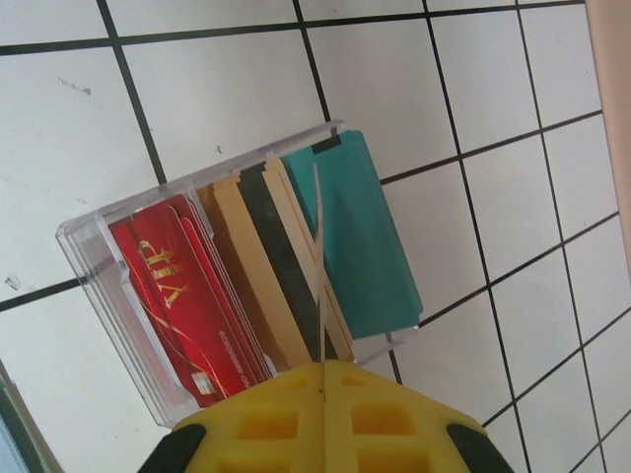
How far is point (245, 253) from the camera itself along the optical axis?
163 millimetres

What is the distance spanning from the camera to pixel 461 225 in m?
0.280

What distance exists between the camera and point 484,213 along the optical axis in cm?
29.1

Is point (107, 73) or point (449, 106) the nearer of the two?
point (107, 73)

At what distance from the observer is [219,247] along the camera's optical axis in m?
0.166

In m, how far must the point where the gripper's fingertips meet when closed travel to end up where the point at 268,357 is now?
0.087

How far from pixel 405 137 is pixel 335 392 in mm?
213

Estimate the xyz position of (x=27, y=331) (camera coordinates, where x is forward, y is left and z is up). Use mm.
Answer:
(162, 121, -38)

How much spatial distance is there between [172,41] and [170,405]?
0.572 ft

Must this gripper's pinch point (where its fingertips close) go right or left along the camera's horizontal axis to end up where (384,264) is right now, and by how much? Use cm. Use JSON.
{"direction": "right", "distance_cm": 2.7}

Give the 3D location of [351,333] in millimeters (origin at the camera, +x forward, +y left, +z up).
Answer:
(175, -16, -42)

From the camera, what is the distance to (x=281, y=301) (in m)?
0.164

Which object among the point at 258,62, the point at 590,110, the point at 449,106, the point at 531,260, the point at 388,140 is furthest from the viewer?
the point at 590,110

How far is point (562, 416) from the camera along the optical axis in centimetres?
33.9

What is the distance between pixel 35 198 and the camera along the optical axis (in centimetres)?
16.3

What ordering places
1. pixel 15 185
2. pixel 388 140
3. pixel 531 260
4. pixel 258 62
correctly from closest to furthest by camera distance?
pixel 15 185 < pixel 258 62 < pixel 388 140 < pixel 531 260

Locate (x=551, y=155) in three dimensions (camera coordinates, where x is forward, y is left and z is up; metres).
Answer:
(0.329, -0.202, 0.073)

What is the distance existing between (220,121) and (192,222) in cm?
7.8

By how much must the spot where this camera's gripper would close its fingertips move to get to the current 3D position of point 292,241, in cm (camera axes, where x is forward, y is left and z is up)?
(6.2, 1.1, 3.4)

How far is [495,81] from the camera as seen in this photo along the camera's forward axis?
0.296m

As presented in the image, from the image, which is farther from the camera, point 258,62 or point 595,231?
point 595,231

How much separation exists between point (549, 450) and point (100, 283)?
374 millimetres

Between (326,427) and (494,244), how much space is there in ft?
0.891

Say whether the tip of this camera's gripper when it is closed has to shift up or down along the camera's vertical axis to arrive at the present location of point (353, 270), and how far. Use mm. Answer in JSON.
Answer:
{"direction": "up", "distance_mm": 22}

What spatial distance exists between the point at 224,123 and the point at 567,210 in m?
0.305

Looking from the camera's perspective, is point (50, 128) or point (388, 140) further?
point (388, 140)

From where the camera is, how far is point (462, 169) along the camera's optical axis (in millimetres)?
280
